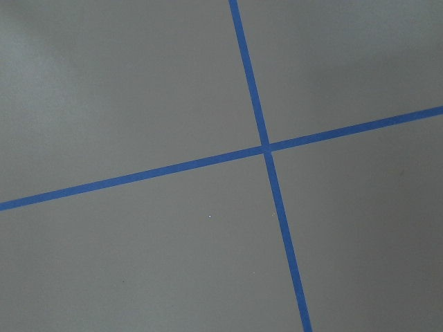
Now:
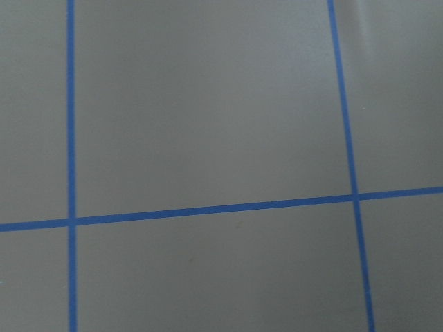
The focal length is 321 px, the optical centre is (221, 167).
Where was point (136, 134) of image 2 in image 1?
[312, 47]
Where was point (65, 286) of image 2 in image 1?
[268, 216]
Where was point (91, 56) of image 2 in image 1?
out of view
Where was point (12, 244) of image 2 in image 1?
[209, 179]
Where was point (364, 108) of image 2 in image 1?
out of view
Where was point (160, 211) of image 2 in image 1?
[353, 126]
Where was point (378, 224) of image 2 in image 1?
out of view
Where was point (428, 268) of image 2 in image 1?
out of view
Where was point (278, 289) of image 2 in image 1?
out of view
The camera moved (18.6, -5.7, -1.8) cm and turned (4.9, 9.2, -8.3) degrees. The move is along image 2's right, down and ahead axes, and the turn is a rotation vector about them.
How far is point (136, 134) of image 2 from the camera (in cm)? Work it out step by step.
In image 1: (312, 47)
Lens distortion: small
With the camera's turn undone = (312, 47) rotated by (-4.9, -9.2, 8.3) degrees = (270, 91)
Shift in x = 270 - 136 = 134 px
Pixels from centre = 270 - 221 = 49 px
Depth = (focal length * move right - pixels from centre * move ahead) / shift = (321 * 18.6 - 49 * (-1.8)) / 134 = (5970.6 - (-88.2)) / 134 = 6058.8 / 134 = 45.2 cm
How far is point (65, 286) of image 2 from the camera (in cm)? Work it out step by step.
In image 1: (268, 216)
Lens distortion: small
With the camera's turn undone = (268, 216) rotated by (-4.9, -9.2, 8.3) degrees = (207, 247)
Shift in x = 207 - 65 = 142 px
Pixels from centre = 207 - 221 = -14 px
Depth = (focal length * move right - pixels from centre * move ahead) / shift = (321 * 18.6 - (-14) * (-1.8)) / 142 = (5970.6 - 25.2) / 142 = 5945.4 / 142 = 41.9 cm
